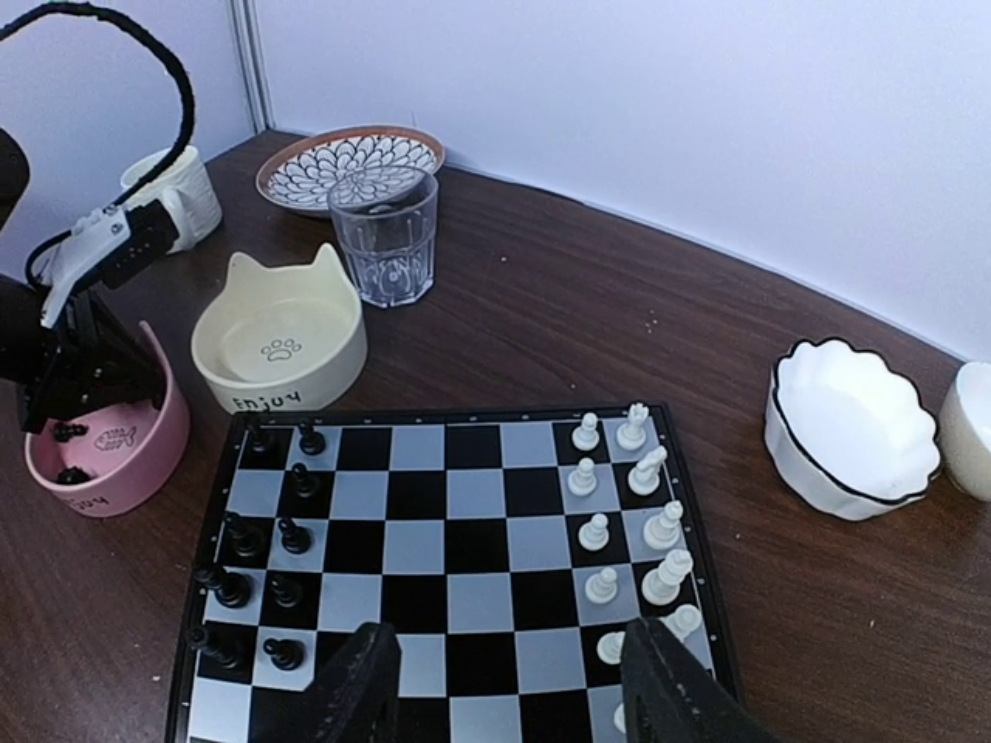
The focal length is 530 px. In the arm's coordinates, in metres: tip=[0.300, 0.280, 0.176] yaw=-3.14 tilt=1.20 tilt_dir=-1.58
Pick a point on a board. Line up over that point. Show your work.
Board: at (445, 519)
Spot straight below the gripper: (508, 725)
Offset right in the image ≈ -0.033 m
Offset up in the image ≈ 0.108 m
Image right, in the arm's axes = (cos(yaw), sin(yaw)) = (cos(-3.14), sin(-3.14)) = (-1.000, -0.002)
Image up, in the arm's axes = (-sin(yaw), cos(yaw)) = (0.002, -1.000)
Move = offset right × image right + offset up × image up = -0.033 × (-1.000, -0.002) + 0.108 × (0.002, -1.000) = (0.033, -0.108) m
Goal = tip + move = (0.300, 0.280) + (0.033, -0.108) = (0.333, 0.172) m
Length of the move = √(0.033² + (-0.108)²) = 0.113 m
Lined up before moving (within 0.02 m)? 0.113 ≥ 0.02, so no
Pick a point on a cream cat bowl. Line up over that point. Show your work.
Cream cat bowl: at (281, 344)
Spot straight below the gripper: (508, 725)
Offset right in the image ≈ -0.166 m
Offset up in the image ≈ 0.244 m
Image right, in the arm's axes = (cos(yaw), sin(yaw)) = (cos(-3.14), sin(-3.14)) = (-1.000, -0.002)
Image up, in the arm's axes = (-sin(yaw), cos(yaw)) = (0.002, -1.000)
Move = offset right × image right + offset up × image up = -0.166 × (-1.000, -0.002) + 0.244 × (0.002, -1.000) = (0.166, -0.244) m
Goal = tip + move = (0.300, 0.280) + (0.166, -0.244) = (0.466, 0.036) m
Length of the move = √(0.166² + (-0.244)²) = 0.295 m
Lined up before moving (within 0.02 m)? 0.295 ≥ 0.02, so no
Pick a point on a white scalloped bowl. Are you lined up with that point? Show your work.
White scalloped bowl: at (847, 432)
Spot straight below the gripper: (508, 725)
Offset right in the image ≈ 0.250 m
Offset up in the image ≈ 0.170 m
Image right, in the arm's axes = (cos(yaw), sin(yaw)) = (cos(-3.14), sin(-3.14)) = (-1.000, -0.002)
Image up, in the arm's axes = (-sin(yaw), cos(yaw)) = (0.002, -1.000)
Move = offset right × image right + offset up × image up = 0.250 × (-1.000, -0.002) + 0.170 × (0.002, -1.000) = (-0.250, -0.171) m
Goal = tip + move = (0.300, 0.280) + (-0.250, -0.171) = (0.050, 0.109) m
Length of the move = √((-0.250)² + (-0.171)²) = 0.303 m
Lined up (within 0.02 m)? 0.303 ≥ 0.02, so no
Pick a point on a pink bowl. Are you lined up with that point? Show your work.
Pink bowl: at (132, 472)
Spot straight below the gripper: (508, 725)
Offset right in the image ≈ -0.230 m
Offset up in the image ≈ 0.114 m
Image right, in the arm's axes = (cos(yaw), sin(yaw)) = (cos(-3.14), sin(-3.14)) = (-1.000, -0.002)
Image up, in the arm's axes = (-sin(yaw), cos(yaw)) = (0.002, -1.000)
Move = offset right × image right + offset up × image up = -0.230 × (-1.000, -0.002) + 0.114 × (0.002, -1.000) = (0.230, -0.114) m
Goal = tip + move = (0.300, 0.280) + (0.230, -0.114) = (0.530, 0.166) m
Length of the move = √(0.230² + (-0.114)²) = 0.257 m
Lined up (within 0.02 m)? 0.257 ≥ 0.02, so no
